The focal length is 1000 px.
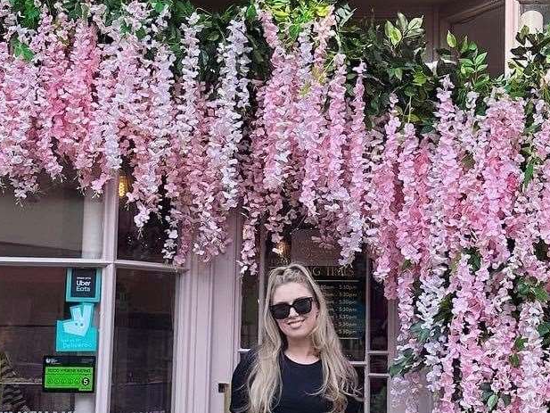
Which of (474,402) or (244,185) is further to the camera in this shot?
(244,185)

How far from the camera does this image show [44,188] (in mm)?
4208

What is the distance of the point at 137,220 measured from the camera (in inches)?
157

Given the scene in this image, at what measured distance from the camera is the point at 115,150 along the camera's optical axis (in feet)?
12.9

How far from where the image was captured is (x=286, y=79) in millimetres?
3946

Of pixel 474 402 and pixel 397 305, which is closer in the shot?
pixel 474 402

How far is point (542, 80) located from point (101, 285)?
1934 millimetres

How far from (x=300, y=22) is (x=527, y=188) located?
112 cm

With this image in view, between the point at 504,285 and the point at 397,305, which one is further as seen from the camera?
the point at 397,305

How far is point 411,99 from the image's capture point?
386 cm

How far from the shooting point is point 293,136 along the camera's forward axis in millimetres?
3943

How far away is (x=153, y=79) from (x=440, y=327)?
1.49 metres

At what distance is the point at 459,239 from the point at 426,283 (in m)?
0.20

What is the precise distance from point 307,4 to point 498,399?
1.70m

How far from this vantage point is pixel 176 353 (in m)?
4.29

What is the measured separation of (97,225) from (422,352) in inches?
56.5

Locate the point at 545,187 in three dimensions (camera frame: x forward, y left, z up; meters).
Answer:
(3.59, -0.98, 0.07)

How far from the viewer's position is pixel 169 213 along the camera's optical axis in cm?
421

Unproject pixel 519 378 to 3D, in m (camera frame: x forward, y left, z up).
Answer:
(3.53, -0.87, -0.61)

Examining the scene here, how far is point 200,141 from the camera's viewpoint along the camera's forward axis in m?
4.08

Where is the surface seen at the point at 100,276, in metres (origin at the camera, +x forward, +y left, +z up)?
(4.15, 0.72, -0.29)
